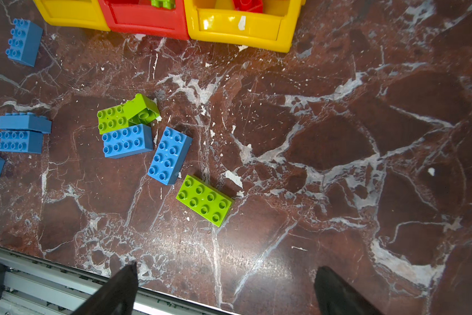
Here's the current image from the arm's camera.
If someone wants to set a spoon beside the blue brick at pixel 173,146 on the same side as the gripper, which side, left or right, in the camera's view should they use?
Right
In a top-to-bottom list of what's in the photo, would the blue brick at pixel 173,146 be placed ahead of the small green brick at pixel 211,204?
Yes
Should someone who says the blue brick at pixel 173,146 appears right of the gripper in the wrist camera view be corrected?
Yes
